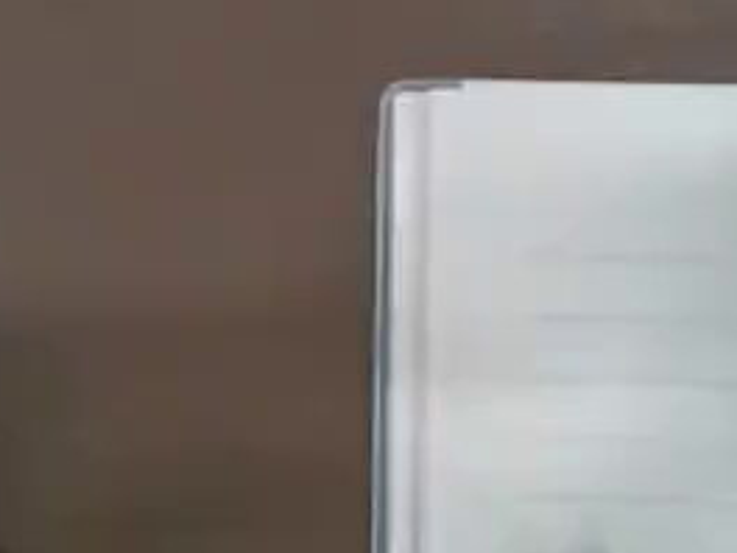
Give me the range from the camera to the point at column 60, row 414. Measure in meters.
0.153 m
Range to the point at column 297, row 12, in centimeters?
15.0 cm
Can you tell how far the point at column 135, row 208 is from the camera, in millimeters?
151 mm
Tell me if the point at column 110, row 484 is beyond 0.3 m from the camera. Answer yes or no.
No
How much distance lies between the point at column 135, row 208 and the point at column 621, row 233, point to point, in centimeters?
6.7 cm
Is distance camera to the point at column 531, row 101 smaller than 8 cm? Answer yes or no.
No
